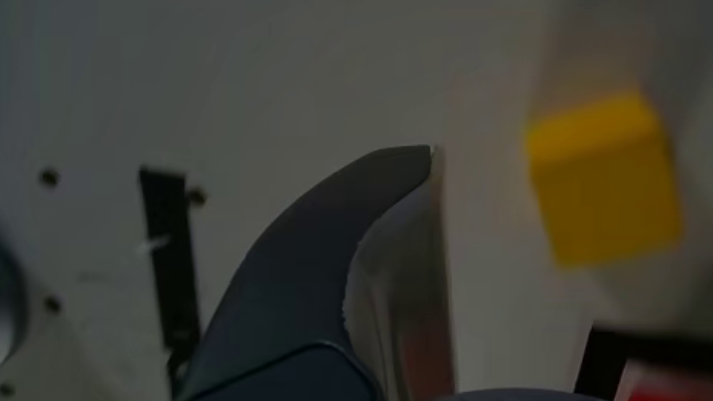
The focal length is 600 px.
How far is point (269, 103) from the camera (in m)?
0.225
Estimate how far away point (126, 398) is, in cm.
30.0
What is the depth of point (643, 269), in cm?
23.6
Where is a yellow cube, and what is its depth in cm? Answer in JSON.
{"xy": [598, 155], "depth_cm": 18.2}
